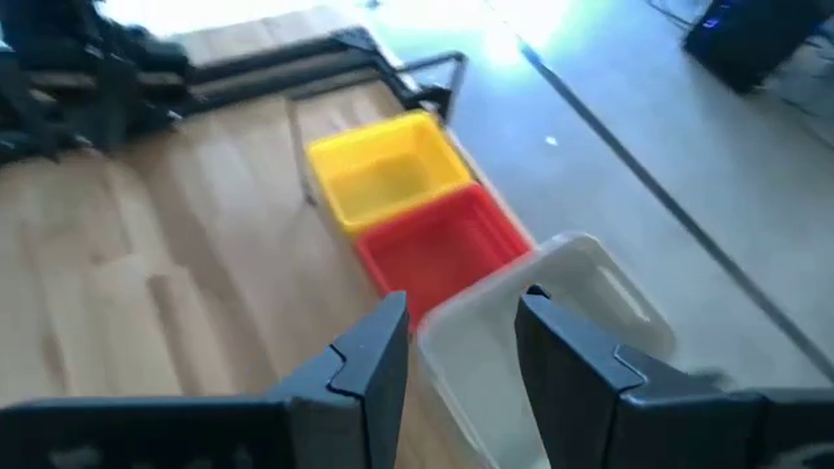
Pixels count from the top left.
Prompt: Relative to where the hand is now, is the white basket @ 511,438 left or right?
Response: right

Prompt: Is the red basket @ 450,241 at a distance of less than 100 cm from the tips of the gripper fingers?
Response: Yes

Prompt: How far does the hand have to reach forward to get level with the white basket @ 511,438, in centimetres? Roughly is fine. Digits only.
Response: 23

